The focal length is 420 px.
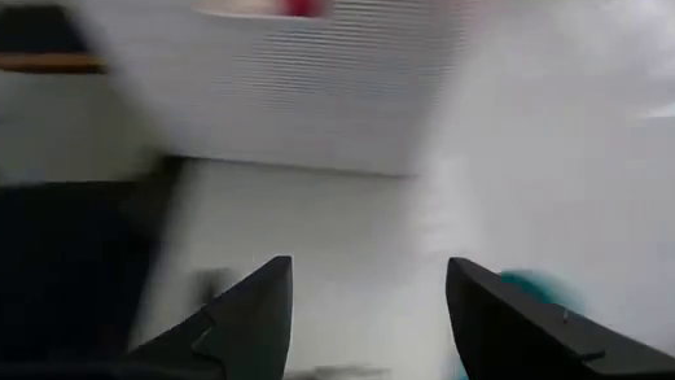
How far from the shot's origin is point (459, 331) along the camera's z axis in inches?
3.73

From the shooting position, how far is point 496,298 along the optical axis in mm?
78

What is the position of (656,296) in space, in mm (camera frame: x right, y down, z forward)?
(254, 85, 331)

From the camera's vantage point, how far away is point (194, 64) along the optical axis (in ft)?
1.045

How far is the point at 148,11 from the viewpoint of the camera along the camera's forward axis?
0.931 feet

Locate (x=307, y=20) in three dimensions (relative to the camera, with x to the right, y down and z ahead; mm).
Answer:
(-20, -111, 279)

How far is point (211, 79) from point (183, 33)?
4.2cm

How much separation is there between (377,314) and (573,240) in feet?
0.606

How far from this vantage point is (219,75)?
326 millimetres

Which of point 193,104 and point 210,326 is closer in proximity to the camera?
point 210,326

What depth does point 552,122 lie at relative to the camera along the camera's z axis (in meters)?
0.448

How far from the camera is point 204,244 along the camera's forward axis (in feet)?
1.162

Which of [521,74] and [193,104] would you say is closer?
[193,104]

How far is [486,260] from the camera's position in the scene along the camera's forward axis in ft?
1.143

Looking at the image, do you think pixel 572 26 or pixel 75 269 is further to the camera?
pixel 572 26

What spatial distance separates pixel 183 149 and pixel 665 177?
46.7cm

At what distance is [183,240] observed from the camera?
0.356 metres

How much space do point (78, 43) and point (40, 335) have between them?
374mm

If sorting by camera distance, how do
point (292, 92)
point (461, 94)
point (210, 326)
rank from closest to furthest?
point (210, 326), point (292, 92), point (461, 94)

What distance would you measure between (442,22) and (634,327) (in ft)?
0.880

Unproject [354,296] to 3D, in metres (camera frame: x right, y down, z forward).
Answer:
(0.013, 0.084, 0.328)

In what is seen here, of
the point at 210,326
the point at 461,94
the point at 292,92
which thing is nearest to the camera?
the point at 210,326

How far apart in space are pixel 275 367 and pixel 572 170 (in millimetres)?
410
